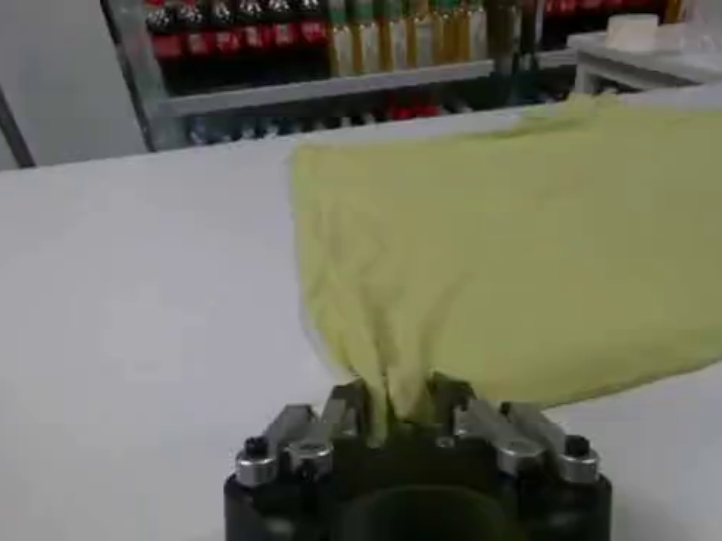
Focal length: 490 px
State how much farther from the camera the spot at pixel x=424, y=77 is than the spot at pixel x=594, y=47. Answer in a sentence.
I'd say 0.22 metres.

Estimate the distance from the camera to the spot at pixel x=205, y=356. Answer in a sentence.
I'd say 0.26 metres.

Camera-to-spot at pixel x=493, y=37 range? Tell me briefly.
1.28 metres, roughly.

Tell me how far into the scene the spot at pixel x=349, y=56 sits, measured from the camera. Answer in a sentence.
The camera is 1.27 metres from the spot at pixel x=349, y=56.

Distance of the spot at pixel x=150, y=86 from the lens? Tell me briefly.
Close to 1.21 metres.

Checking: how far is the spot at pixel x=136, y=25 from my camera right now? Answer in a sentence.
The camera is 1.17 metres from the spot at pixel x=136, y=25.

